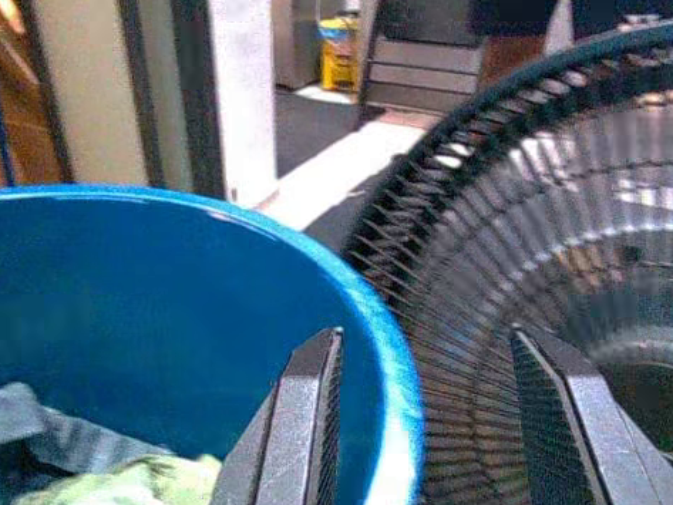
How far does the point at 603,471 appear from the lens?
0.231ft

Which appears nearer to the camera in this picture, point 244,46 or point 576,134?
point 576,134

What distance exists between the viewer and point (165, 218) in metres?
0.327

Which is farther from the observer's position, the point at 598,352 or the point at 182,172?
the point at 182,172

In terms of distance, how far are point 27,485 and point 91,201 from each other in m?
0.166

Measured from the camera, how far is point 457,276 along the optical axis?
0.290 metres

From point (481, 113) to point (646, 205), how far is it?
0.274 ft

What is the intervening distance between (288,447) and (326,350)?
0.022 meters

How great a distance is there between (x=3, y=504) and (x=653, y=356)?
0.339 m

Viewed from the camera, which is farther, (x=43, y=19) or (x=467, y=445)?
(x=43, y=19)

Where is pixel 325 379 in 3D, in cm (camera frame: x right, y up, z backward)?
(-0.2, -1.9, -8.8)

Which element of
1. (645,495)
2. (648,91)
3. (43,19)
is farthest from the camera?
(43,19)

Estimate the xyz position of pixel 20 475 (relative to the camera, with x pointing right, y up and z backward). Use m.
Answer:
(-0.180, -0.128, -0.335)

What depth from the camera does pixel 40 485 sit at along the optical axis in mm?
336

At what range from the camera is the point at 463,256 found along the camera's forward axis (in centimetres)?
28.7

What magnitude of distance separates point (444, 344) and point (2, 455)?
25.8 centimetres

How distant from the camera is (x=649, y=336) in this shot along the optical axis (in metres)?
0.247

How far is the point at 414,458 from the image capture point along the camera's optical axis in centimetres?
17.3

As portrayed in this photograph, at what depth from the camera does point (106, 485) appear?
12.80 inches

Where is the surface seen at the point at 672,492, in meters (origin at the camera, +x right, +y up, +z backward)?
(0.042, -0.030, -0.069)

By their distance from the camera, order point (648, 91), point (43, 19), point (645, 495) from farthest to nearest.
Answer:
point (43, 19) → point (648, 91) → point (645, 495)

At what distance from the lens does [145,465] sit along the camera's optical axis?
1.114 ft

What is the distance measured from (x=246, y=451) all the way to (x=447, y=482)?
0.816ft
